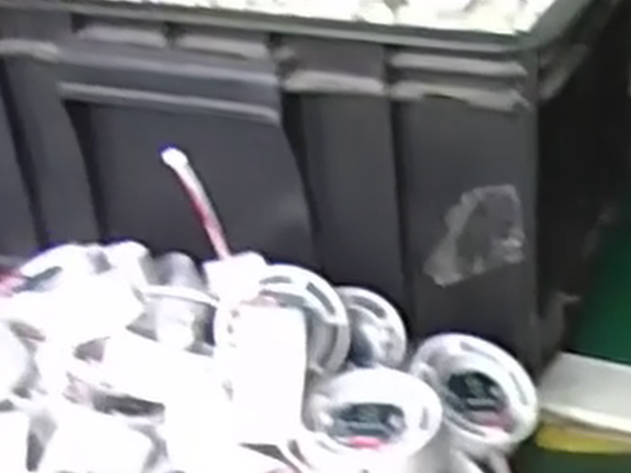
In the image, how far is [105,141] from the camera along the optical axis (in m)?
0.589

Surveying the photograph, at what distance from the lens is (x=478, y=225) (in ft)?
1.712

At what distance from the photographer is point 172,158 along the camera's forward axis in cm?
51.9

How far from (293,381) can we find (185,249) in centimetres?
15.4

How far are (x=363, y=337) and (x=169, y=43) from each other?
0.157 m

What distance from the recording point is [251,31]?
1.685 ft

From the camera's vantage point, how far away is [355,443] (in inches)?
18.01

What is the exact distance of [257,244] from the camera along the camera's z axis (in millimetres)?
568

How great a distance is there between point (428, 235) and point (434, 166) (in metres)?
0.032

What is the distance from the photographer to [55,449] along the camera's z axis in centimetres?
48.2

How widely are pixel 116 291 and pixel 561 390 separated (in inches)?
8.20

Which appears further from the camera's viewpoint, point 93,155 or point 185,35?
point 93,155

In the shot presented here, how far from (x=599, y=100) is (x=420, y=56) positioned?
5.93 inches

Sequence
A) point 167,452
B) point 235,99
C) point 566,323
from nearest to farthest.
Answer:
point 167,452
point 235,99
point 566,323

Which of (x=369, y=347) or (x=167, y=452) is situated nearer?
(x=167, y=452)

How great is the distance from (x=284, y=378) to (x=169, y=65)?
15.8cm

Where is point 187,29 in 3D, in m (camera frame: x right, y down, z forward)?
(-0.056, -0.092, 0.530)

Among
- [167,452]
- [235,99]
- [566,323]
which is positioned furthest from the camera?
[566,323]

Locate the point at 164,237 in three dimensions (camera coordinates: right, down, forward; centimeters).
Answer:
(-7.5, 0.0, 60.5)

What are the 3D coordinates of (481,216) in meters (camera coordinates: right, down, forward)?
(0.072, -0.009, 0.518)

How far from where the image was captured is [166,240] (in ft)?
1.986

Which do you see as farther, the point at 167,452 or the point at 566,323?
the point at 566,323

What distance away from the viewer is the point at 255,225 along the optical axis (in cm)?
56.7
